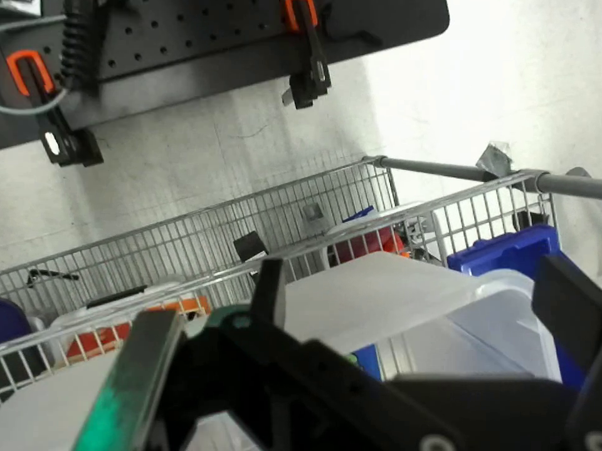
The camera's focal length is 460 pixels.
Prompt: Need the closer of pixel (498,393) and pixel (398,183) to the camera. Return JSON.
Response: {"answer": "pixel (498,393)"}

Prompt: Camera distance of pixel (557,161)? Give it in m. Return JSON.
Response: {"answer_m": 1.43}

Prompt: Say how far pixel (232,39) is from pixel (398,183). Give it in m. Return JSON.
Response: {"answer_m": 0.87}

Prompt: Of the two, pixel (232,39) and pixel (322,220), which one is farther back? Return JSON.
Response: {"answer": "pixel (322,220)"}

